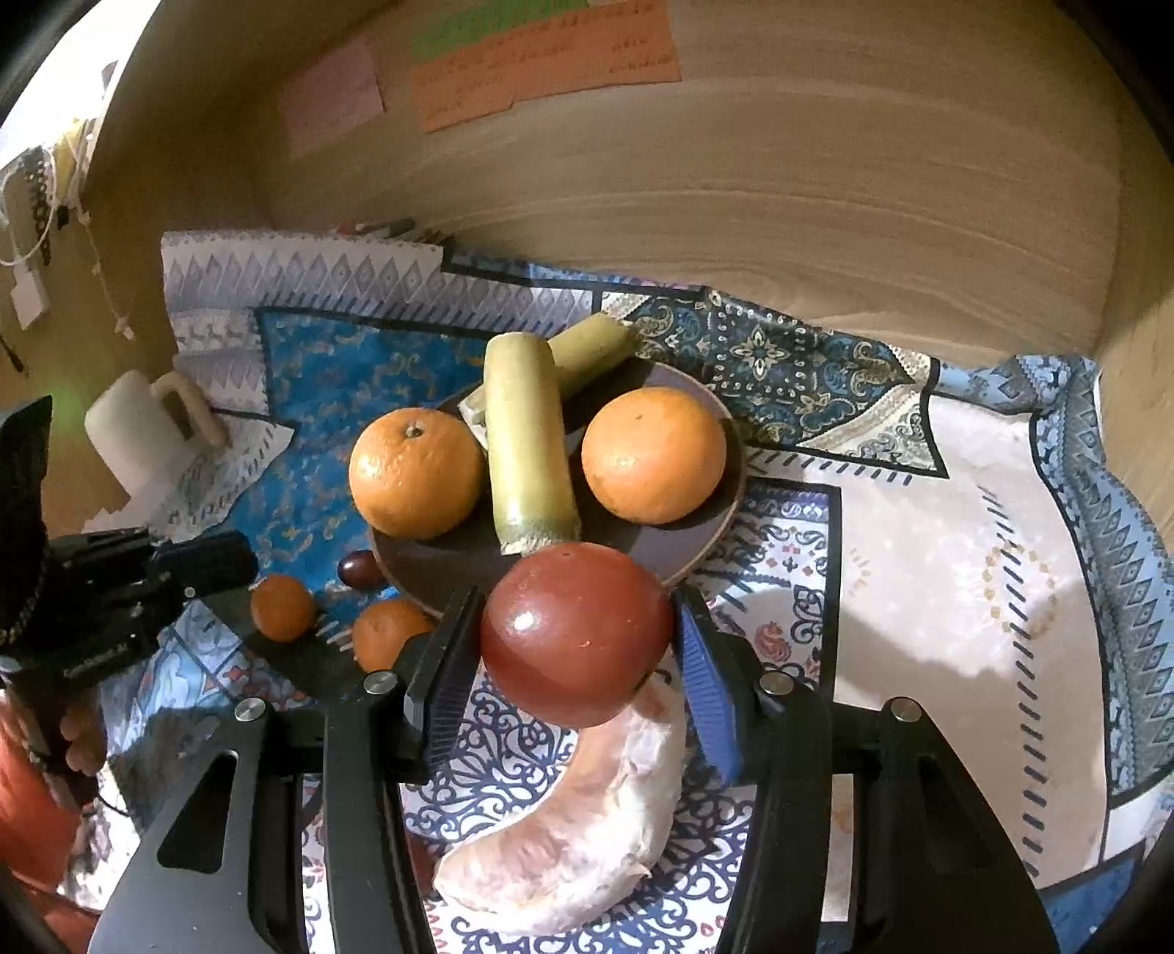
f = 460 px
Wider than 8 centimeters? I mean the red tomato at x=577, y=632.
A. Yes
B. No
B.
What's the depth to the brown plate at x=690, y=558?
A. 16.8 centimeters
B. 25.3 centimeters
A.
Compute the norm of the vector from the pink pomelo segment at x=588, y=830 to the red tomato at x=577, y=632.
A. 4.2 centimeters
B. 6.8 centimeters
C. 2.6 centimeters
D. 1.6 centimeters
B.
